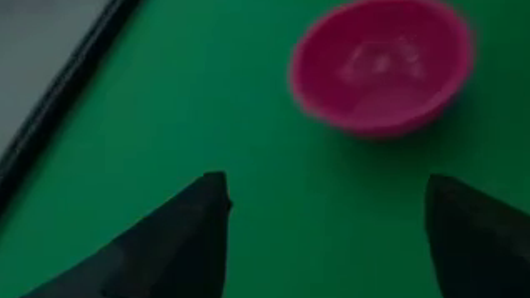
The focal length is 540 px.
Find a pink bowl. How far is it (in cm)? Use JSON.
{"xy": [380, 60], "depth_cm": 39.6}
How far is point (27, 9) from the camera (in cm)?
250.9
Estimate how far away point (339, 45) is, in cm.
39.5
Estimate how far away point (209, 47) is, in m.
0.496
